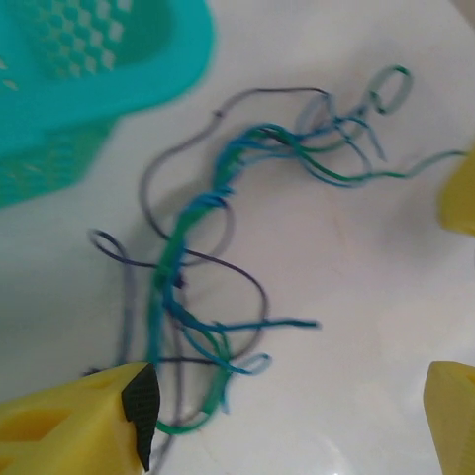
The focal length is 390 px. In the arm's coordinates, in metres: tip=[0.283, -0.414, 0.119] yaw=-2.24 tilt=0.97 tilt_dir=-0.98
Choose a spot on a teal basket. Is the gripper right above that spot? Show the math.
Teal basket: at (58, 68)
Going straight down, the gripper lands at: (203, 402)
Gap right in the picture ≈ -0.089 m
Gap up in the picture ≈ 0.148 m
Picture right, in the arm's axes = (cos(yaw), sin(yaw)) = (cos(-2.24), sin(-2.24)) = (-0.620, -0.784)
Picture up, in the arm's axes = (-sin(yaw), cos(yaw)) = (0.784, -0.620)
Move = gap right · picture right + gap up · picture up = -0.089 · (-0.620, -0.784) + 0.148 · (0.784, -0.620) = (0.171, -0.022) m
New position = tip + move = (0.283, -0.414) + (0.171, -0.022) = (0.454, -0.436) m
Distance to move = √(0.171² + (-0.022)²) = 0.172 m
Lined up (within 0.02 m)? 0.172 ≥ 0.02, so no
